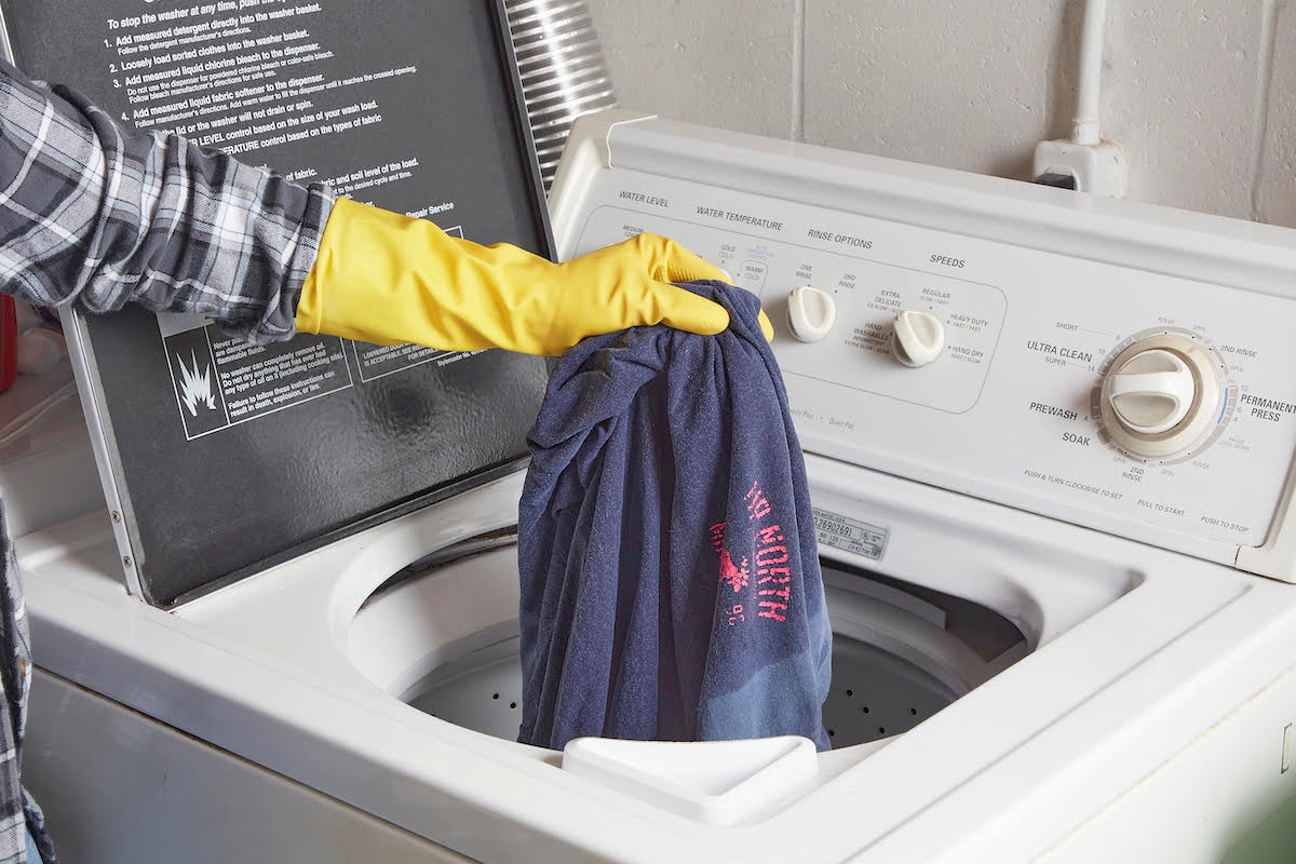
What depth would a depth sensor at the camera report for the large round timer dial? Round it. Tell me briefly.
Roughly 4 feet from the viewpoint.
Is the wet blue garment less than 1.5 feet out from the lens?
No.
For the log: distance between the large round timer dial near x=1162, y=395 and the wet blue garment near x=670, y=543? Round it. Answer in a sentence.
That's roughly 1 foot.
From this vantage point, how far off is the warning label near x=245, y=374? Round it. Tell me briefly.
Around 4 feet.
